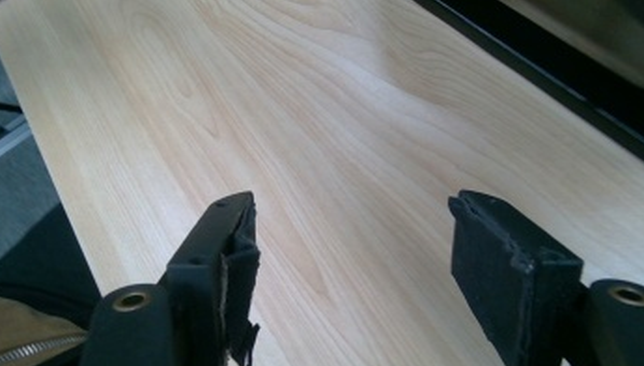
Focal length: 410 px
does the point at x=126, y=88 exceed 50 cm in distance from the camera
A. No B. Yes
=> A
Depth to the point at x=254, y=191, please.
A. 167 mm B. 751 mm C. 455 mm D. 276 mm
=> D
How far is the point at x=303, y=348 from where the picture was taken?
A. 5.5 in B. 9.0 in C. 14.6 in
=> B
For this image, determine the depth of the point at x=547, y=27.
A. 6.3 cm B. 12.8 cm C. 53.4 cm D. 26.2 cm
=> D
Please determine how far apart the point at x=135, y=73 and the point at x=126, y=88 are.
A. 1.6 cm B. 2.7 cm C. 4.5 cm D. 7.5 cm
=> A
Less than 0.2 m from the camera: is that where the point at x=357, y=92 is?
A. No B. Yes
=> A
